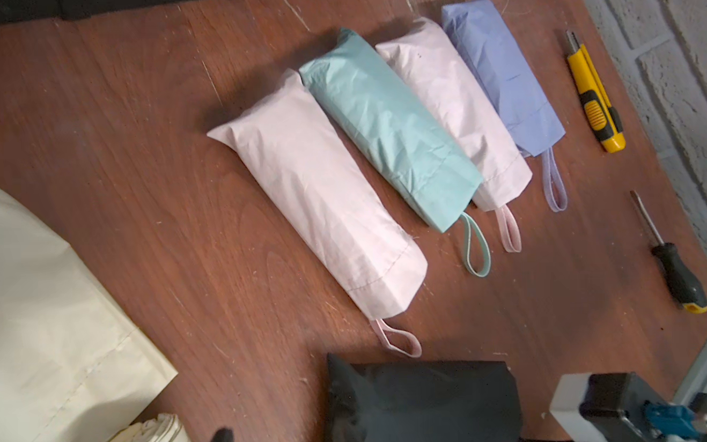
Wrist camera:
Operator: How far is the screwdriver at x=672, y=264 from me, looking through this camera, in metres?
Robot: Around 0.542 m.
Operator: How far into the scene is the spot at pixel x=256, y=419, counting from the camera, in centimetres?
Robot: Around 22.6 cm.
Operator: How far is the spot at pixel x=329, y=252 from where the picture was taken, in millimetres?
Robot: Around 251 mm.
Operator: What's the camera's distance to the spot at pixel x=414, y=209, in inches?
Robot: Around 12.9 in.
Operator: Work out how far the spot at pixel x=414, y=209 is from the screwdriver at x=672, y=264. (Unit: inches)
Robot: Around 16.3 in.
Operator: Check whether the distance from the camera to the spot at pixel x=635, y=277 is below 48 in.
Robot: Yes.
